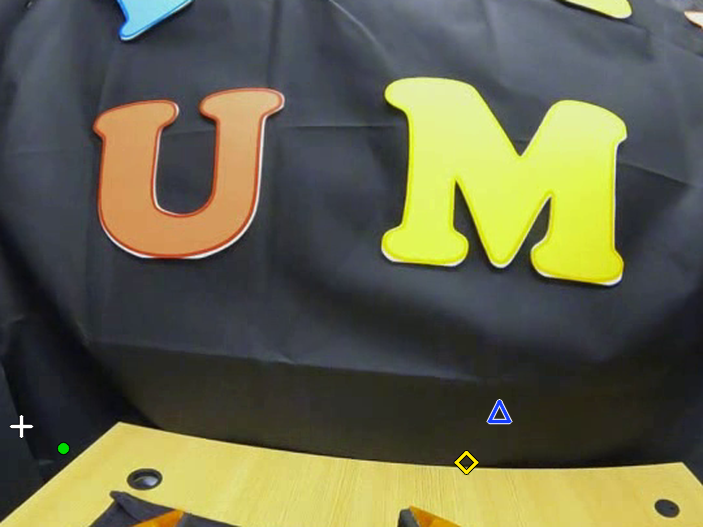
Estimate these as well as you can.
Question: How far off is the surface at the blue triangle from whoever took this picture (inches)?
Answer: 21.3

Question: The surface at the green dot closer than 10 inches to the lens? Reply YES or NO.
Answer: NO

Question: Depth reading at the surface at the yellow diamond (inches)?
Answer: 22.3

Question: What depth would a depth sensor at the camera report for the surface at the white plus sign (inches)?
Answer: 21.7

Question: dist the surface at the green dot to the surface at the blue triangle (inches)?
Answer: 31.7

